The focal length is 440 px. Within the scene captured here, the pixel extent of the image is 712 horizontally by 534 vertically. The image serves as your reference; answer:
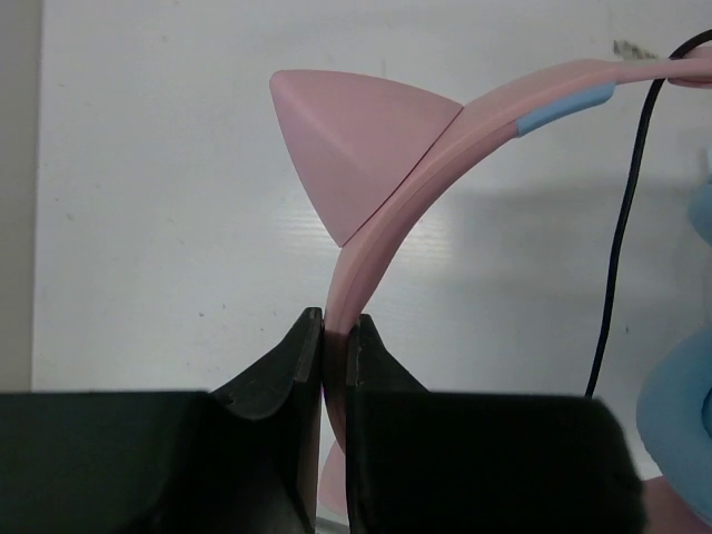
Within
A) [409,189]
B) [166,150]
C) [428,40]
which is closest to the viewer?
[409,189]

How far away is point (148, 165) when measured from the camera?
41.1cm

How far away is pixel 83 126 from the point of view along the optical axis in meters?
0.432

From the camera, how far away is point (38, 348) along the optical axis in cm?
46.5

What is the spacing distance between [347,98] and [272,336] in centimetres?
29.5

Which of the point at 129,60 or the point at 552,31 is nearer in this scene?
the point at 552,31

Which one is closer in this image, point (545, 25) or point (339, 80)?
point (339, 80)

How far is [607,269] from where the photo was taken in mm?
302

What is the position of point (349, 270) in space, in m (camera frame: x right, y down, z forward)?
(-0.002, 0.000, 0.118)

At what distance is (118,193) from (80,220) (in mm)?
56

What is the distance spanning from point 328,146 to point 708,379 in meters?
0.154

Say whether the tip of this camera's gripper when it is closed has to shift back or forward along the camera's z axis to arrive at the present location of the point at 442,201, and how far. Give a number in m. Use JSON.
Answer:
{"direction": "forward", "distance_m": 0.183}

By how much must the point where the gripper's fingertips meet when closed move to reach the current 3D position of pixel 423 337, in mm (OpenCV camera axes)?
(59, 35, 193)

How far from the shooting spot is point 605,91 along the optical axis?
100mm

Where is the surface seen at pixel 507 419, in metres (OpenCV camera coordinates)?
(0.012, 0.011, 0.033)

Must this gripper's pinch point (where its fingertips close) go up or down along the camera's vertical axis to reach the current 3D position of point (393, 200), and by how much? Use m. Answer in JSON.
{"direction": "up", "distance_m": 0.034}

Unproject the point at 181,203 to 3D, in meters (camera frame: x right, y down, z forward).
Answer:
(-0.161, -0.063, 0.402)

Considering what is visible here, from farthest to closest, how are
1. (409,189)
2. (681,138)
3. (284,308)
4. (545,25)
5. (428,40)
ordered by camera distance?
1. (284,308)
2. (428,40)
3. (545,25)
4. (681,138)
5. (409,189)

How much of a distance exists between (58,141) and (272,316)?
0.969 feet

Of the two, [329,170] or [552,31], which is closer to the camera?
[329,170]

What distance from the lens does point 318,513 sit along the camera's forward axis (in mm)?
378

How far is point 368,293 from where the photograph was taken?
0.399 feet

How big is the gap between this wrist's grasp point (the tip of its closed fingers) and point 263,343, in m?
0.251

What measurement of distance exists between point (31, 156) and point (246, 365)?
1.056 feet

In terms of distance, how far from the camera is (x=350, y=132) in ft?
0.363

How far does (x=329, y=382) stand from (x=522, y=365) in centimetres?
24.0

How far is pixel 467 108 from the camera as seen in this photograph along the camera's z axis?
11.1 centimetres
